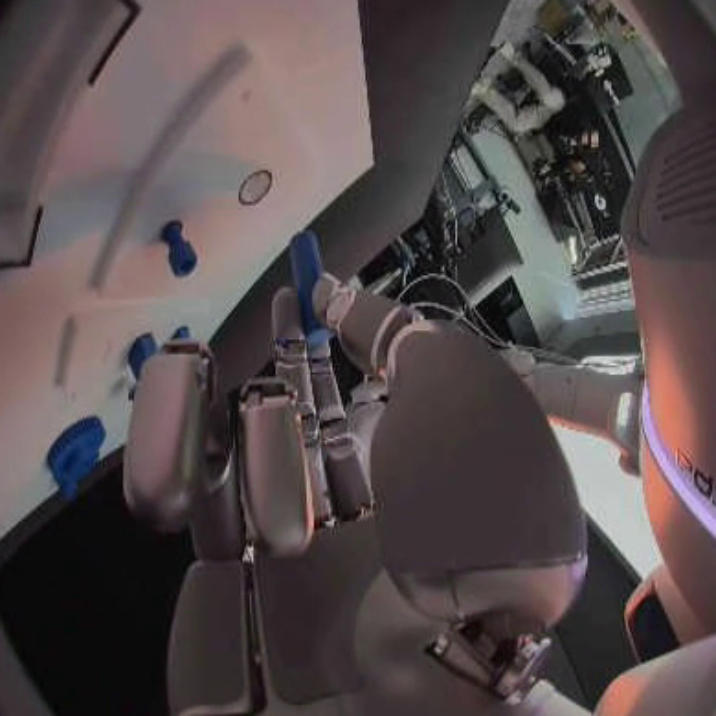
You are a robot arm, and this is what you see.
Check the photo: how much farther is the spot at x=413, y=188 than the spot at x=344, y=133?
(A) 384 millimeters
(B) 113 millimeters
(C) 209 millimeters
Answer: C
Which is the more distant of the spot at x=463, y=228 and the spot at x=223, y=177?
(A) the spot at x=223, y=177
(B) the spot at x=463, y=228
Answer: B
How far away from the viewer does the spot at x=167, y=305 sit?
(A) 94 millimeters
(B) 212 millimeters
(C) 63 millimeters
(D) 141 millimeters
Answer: D
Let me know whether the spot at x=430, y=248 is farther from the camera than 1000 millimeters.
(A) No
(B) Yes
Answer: A
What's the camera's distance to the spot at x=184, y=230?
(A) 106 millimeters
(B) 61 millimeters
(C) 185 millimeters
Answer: A
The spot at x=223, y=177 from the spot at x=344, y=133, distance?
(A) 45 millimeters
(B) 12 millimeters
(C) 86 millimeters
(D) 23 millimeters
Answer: C
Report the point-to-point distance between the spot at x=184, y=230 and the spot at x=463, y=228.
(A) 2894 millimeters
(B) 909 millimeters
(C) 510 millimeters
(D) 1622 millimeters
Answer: D
